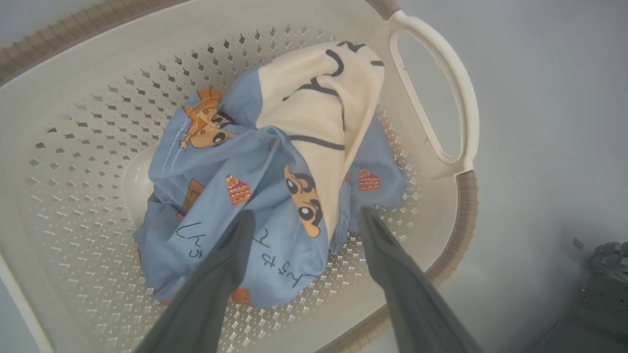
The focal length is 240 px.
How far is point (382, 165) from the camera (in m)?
0.206
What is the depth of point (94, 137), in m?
0.191
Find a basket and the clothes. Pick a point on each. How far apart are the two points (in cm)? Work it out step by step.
Basket: pixel (98, 123), depth ≈ 18.4 cm
Clothes: pixel (235, 162), depth ≈ 15.6 cm
Difference across the image ≈ 12.3 cm
Depth difference = 18.4 - 15.6 = 2.8 cm
Distance = sqrt(difference across the image^2 + depth difference^2) = sqrt(12.3^2 + 2.8^2) = 12.6 cm
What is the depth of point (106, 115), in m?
0.183
